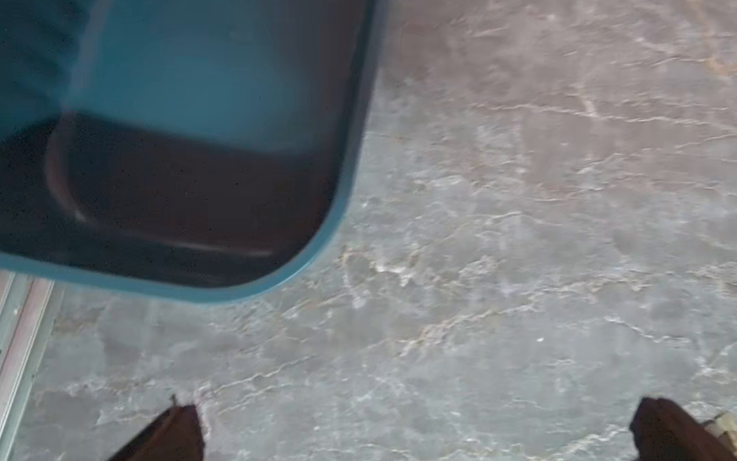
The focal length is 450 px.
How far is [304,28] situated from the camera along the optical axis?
9.72 inches

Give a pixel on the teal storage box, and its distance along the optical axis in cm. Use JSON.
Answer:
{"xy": [226, 32], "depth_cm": 24.9}

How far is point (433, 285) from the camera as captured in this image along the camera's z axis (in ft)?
0.786

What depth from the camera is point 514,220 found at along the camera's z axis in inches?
9.48

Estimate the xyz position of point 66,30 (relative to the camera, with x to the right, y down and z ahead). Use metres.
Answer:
(-0.151, -0.096, 0.239)

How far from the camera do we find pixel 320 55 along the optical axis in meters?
0.245

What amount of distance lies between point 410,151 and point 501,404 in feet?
0.424

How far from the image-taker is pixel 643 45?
245 millimetres

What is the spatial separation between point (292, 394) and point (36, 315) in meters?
0.128

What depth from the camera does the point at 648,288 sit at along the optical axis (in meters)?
0.239

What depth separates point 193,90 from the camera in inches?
9.75

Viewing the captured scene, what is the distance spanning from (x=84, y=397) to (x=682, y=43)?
364 millimetres

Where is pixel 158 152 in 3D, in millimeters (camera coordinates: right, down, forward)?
(-106, -39, 245)

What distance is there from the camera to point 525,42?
0.808 ft
